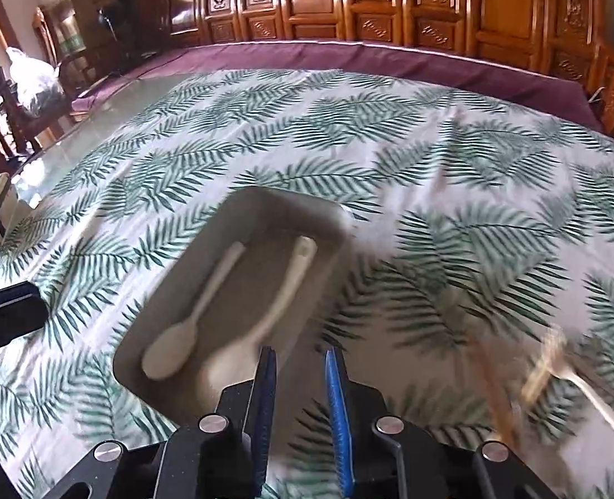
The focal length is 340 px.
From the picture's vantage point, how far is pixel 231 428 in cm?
7.5

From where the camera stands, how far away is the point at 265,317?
27.8cm

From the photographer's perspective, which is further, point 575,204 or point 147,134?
point 147,134

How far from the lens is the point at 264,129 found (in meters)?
0.49

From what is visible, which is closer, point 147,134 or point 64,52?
point 147,134

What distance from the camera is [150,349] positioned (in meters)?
0.25

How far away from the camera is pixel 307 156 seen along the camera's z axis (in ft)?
1.39

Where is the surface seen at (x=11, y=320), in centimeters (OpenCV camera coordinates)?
(-13.5, 2.9, 11.1)

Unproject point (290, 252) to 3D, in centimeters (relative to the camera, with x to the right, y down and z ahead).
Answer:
(-1.5, 0.2, 31.9)

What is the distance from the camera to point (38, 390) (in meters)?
0.25

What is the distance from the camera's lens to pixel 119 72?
1.32m

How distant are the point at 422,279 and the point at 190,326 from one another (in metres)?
0.20

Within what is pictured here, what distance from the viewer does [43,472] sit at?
0.642 feet

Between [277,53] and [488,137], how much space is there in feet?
2.98

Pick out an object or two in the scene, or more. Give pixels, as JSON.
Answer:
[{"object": "fork", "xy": [604, 411]}]

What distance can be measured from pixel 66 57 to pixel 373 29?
142.3 cm

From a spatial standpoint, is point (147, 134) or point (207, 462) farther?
point (147, 134)

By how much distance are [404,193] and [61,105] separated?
71.53 inches
